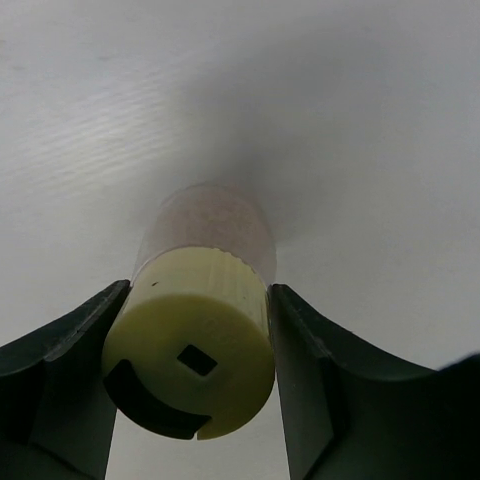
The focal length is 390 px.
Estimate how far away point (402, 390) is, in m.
0.045
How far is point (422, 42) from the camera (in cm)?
17.6
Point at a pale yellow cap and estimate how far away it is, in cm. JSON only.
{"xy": [191, 325], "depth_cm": 9.9}
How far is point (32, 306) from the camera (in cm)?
20.9
